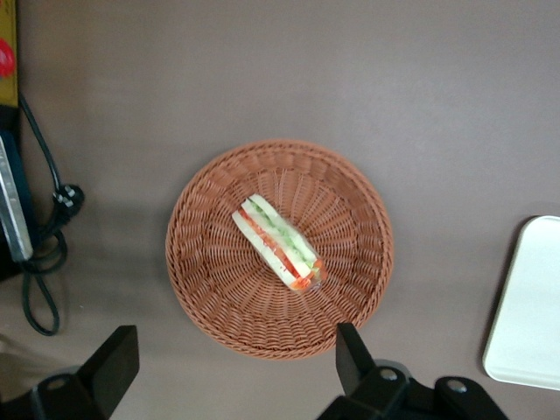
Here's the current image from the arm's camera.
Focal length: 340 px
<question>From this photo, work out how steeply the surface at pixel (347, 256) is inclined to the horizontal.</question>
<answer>10°.</answer>
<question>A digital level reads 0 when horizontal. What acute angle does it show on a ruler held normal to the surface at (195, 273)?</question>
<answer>29°.</answer>
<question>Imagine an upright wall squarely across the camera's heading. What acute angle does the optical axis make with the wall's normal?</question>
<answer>81°.</answer>
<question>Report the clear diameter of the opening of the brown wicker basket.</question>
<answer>274 millimetres.</answer>
